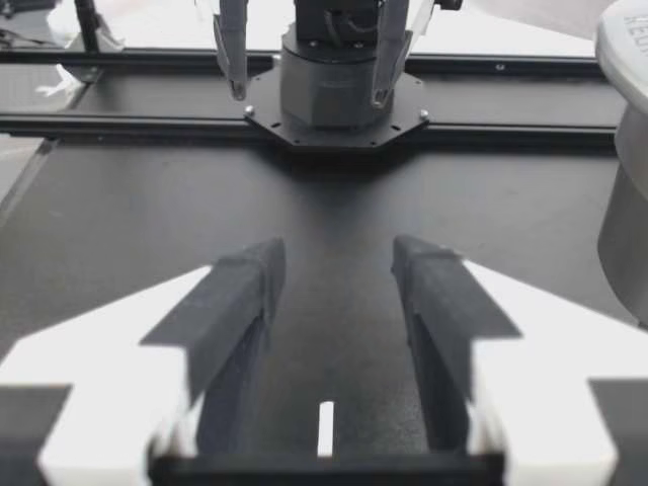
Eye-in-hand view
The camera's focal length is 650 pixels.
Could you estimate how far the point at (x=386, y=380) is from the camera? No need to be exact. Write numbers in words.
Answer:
four hundred sixty-one millimetres
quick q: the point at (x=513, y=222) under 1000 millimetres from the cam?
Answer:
yes
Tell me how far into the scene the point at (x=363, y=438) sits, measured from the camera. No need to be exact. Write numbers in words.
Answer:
four hundred twenty-three millimetres
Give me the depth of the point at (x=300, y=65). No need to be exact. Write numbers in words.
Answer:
six hundred thirty-eight millimetres
